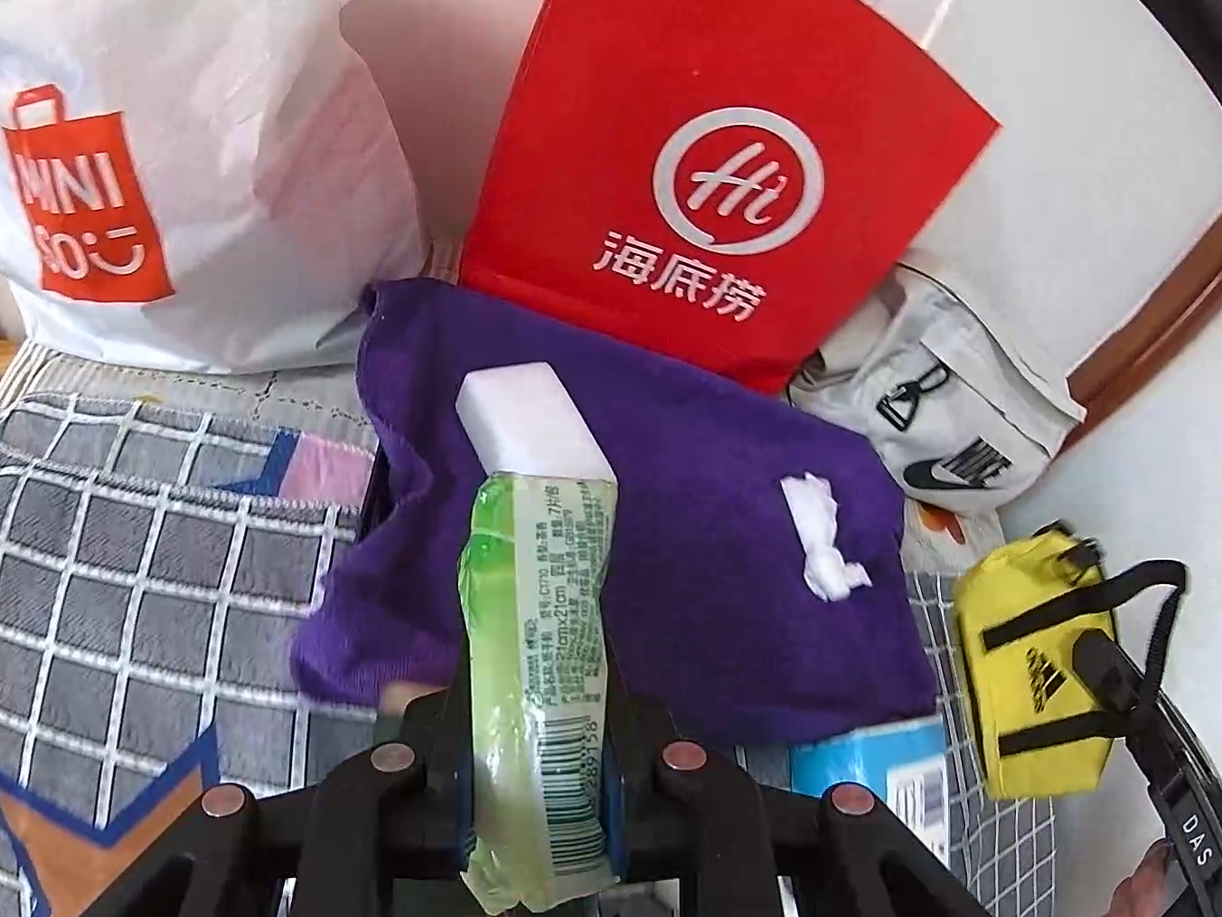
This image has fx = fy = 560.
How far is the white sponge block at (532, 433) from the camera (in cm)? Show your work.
Real size ≈ 5.6 cm
Edge pixels: (481, 463), (576, 408)
Size in pixels = √((576 − 481)² + (463 − 408)²) = 110 px
Distance from the camera = focal length × real size ÷ size in pixels = 560 × 5.6 ÷ 110 = 28.5 cm
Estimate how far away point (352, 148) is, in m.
0.181
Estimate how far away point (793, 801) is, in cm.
7.0
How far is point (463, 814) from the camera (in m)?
0.070
